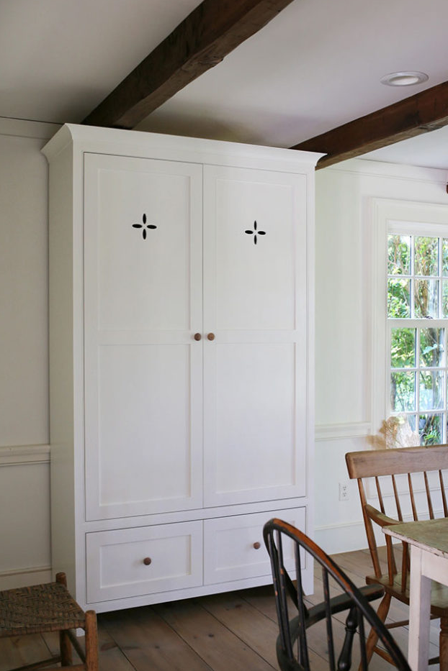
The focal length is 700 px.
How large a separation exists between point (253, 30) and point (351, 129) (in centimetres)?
155

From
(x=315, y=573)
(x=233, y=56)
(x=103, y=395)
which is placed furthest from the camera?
(x=315, y=573)

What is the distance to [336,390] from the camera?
4.14 m

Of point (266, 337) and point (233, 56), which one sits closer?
point (233, 56)

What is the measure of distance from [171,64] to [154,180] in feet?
2.55

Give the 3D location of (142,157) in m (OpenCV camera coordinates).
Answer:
(-0.36, -0.80, 3.12)

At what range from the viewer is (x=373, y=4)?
2.18 m

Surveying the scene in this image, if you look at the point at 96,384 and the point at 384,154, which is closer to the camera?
the point at 96,384

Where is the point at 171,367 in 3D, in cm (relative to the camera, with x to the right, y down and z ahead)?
(-24, 15, 318)

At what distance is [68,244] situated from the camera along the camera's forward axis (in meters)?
3.09

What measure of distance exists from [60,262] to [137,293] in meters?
0.42

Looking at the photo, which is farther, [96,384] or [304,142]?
[304,142]

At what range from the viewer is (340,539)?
412 cm

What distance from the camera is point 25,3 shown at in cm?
220

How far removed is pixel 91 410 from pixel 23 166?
49.5 inches

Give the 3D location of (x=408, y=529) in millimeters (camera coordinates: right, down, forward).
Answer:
(554, 586, 2083)

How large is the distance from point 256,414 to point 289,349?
36 cm

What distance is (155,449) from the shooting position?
3148 mm

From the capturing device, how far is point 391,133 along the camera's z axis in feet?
10.5

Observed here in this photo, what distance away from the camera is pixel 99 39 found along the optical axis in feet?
8.10

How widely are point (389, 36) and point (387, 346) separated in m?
2.26

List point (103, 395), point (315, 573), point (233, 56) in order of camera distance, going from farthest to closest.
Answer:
point (315, 573) > point (103, 395) > point (233, 56)

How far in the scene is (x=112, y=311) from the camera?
10.1ft
